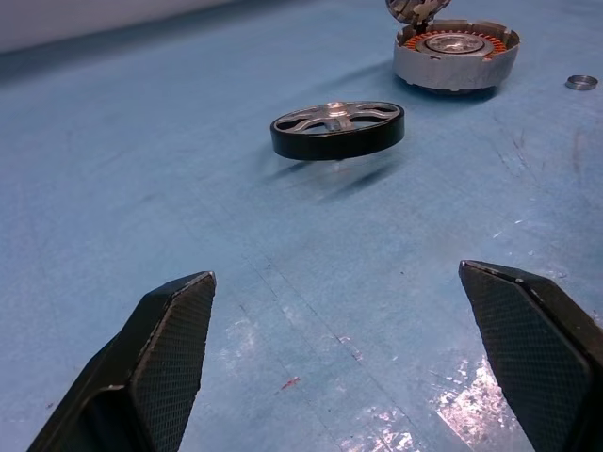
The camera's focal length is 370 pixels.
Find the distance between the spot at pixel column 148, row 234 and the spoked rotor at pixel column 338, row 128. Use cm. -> 12.8 cm
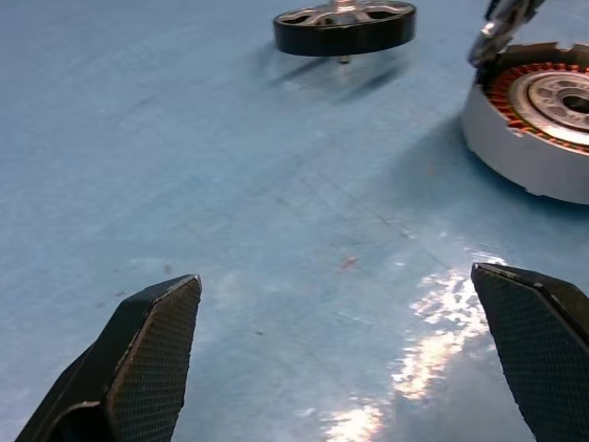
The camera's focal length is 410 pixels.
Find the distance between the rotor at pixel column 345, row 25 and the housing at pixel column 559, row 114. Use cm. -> 11.2 cm
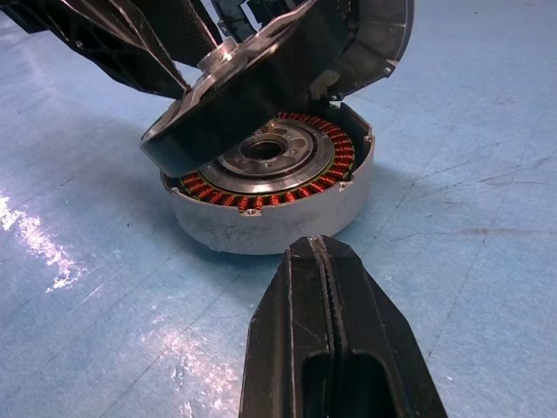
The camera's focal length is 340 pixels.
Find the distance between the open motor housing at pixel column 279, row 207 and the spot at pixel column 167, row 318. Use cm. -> 6.1 cm
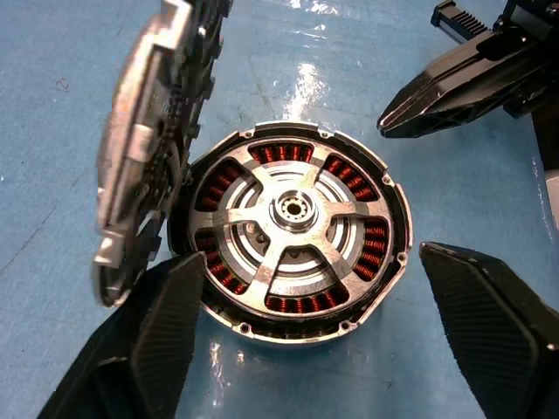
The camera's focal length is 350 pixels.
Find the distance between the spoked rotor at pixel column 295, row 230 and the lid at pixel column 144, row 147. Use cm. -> 7.3 cm
